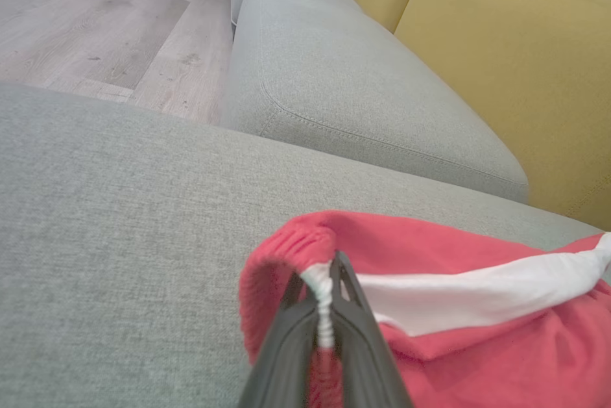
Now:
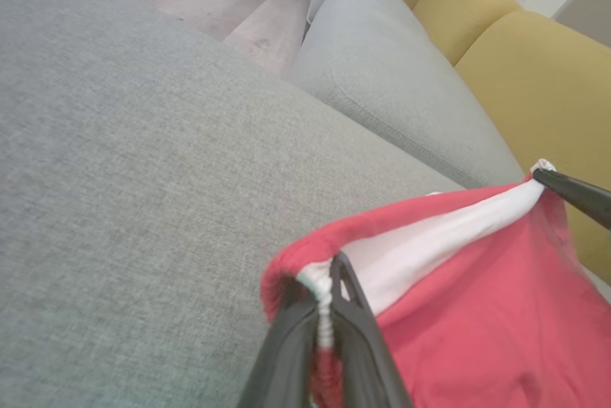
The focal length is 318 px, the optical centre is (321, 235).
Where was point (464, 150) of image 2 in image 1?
[429, 131]
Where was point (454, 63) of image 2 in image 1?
[393, 30]
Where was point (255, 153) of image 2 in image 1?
[169, 285]
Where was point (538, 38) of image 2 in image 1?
out of view
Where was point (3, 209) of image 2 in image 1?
out of view
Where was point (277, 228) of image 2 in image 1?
[218, 407]
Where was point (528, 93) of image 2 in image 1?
[476, 45]
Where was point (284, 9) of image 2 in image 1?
[206, 15]
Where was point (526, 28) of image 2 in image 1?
out of view
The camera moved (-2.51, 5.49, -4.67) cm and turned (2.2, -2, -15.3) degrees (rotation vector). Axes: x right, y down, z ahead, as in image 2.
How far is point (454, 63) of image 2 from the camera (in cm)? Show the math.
Match in image 1: (393, 30)
Lens distortion: small
Corrected for the turn = (393, 30) rotated by (-2.2, 2, 15.3) degrees = (452, 72)
Disparity in y = 72 − 63 = 9 px, too small to triangulate
Depth ≈ 142.5 cm
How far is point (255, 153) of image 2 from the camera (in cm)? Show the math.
Match in image 1: (169, 285)
Lens distortion: small
Corrected for the turn = (169, 285) rotated by (-2.2, 2, 15.3) degrees = (172, 256)
Disparity in y = 256 − 153 = 103 px
Pixels from centre = 256 − 235 = 21 px
Depth = (focal length × move down − pixels from centre × move ahead) / disparity = (318 × 5.49 − 21 × (-4.67)) / 103 = (1745.82 − (-98.07)) / 103 = 1843.89 / 103 = 17.9 cm
